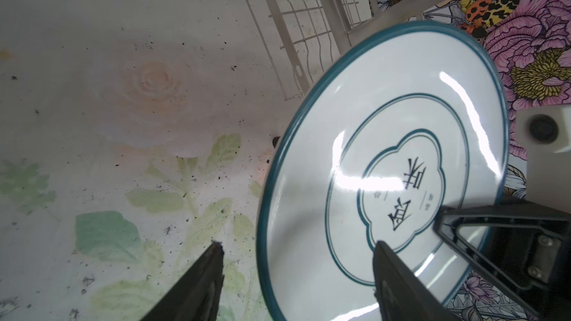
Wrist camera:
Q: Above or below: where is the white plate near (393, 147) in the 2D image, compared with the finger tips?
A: The white plate near (393, 147) appears above the finger tips in the 2D image.
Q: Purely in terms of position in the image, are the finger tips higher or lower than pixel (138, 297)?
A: The finger tips are higher in the image.
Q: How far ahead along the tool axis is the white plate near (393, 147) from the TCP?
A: Approximately 4.3 cm.
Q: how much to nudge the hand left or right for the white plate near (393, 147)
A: Approximately 5.4 cm to the right.
